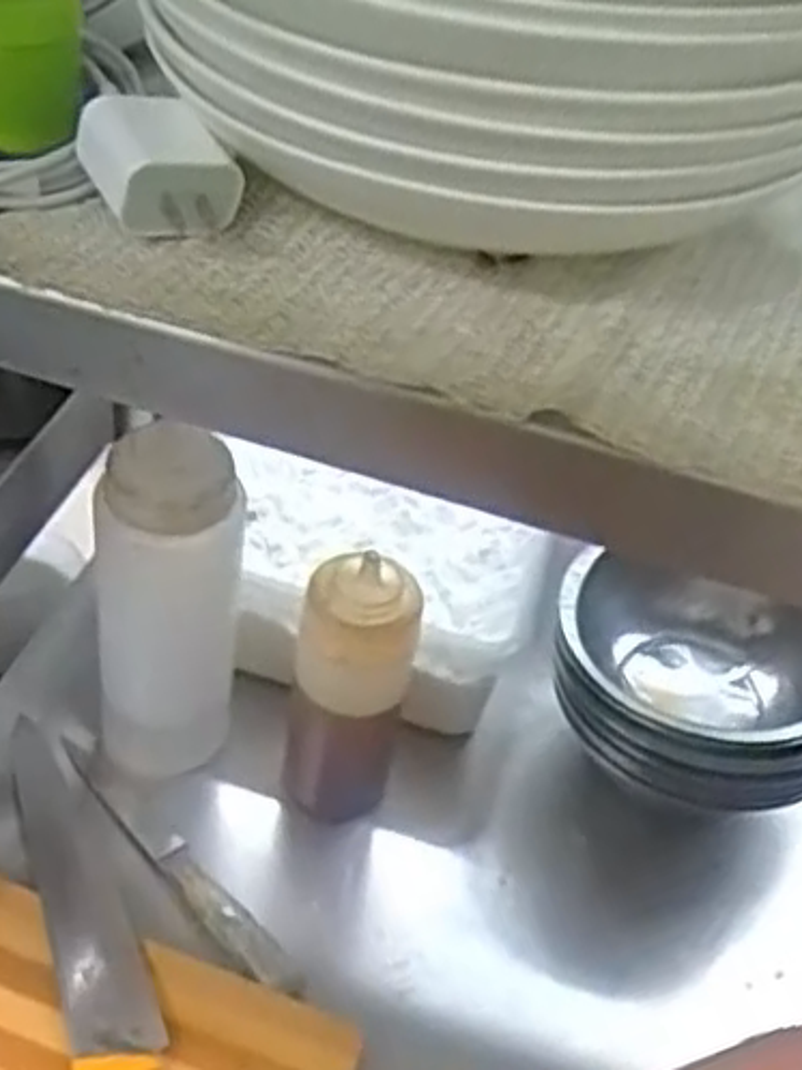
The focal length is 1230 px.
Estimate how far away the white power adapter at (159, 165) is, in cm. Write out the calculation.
Edges: (81, 165), (239, 166)
Physical size ≈ 5.4 cm
Size in pixels = √((239 - 81)² + (166 - 165)²) = 158 px
Depth = focal length · physical size / size in pixels = 1230 · 5.4 / 158 = 42.0 cm
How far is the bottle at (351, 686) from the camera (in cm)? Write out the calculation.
Edges: (372, 550), (326, 822)
Physical size ≈ 15.2 cm
Size in pixels = √((372 - 326)² + (822 - 550)²) = 276 px
Depth = focal length · physical size / size in pixels = 1230 · 15.2 / 276 = 67.7 cm
